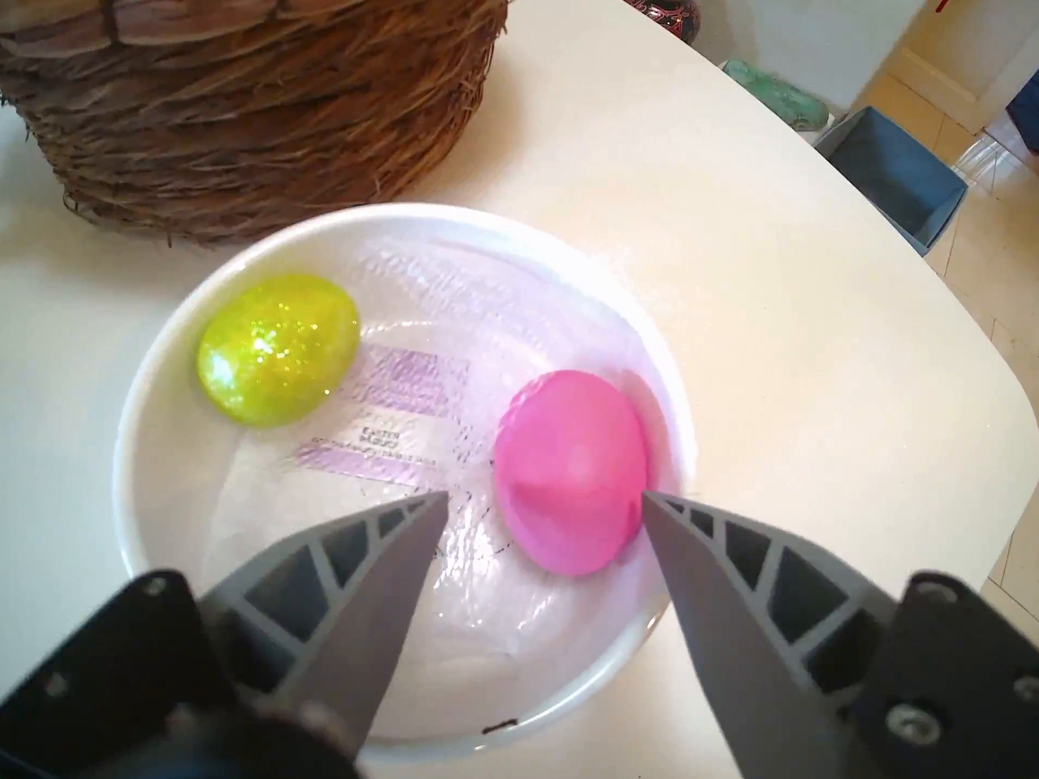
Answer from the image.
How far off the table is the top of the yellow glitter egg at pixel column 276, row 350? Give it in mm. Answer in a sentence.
Its top is 54 millimeters up.
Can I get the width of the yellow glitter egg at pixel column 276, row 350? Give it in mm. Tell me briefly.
About 43 millimeters.
